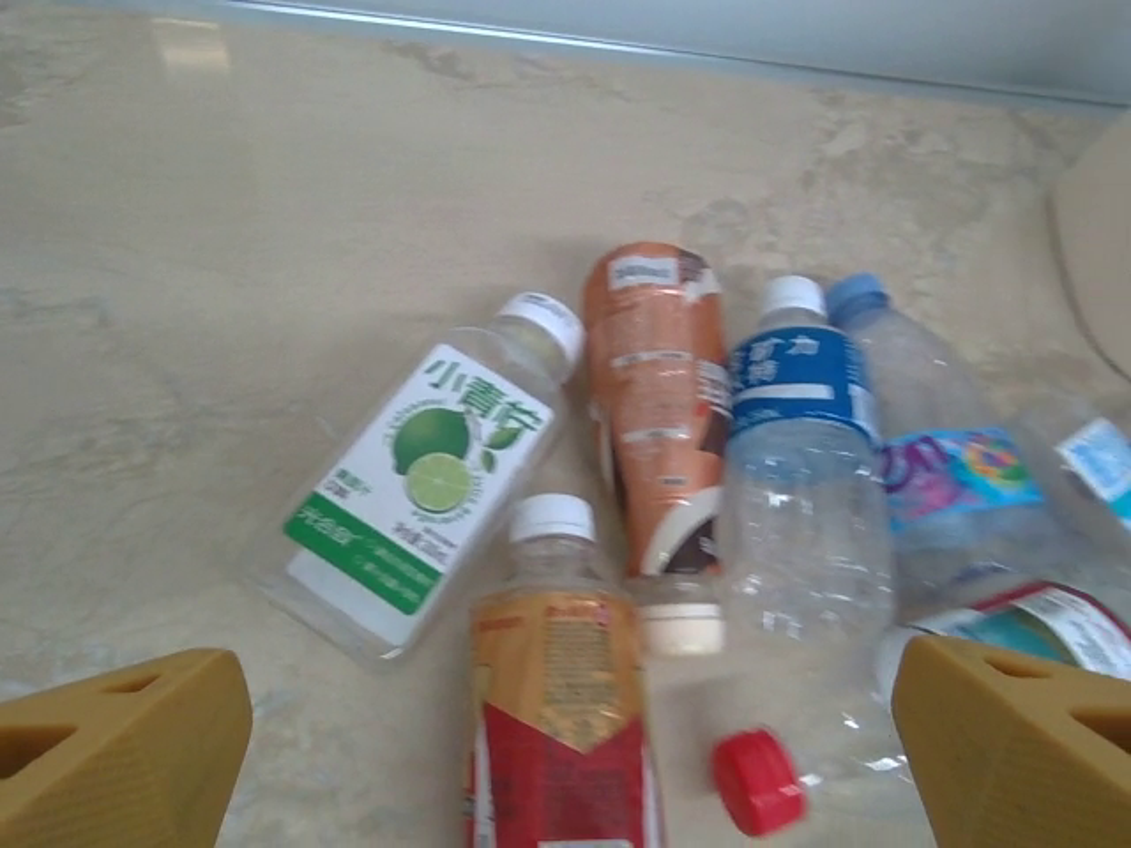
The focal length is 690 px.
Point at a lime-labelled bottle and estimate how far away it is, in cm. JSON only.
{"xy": [394, 516], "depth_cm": 23.2}
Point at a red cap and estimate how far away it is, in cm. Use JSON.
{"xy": [755, 776], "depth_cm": 22.6}
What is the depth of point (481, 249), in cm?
34.7
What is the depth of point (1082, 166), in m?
0.48
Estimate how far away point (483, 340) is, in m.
0.27
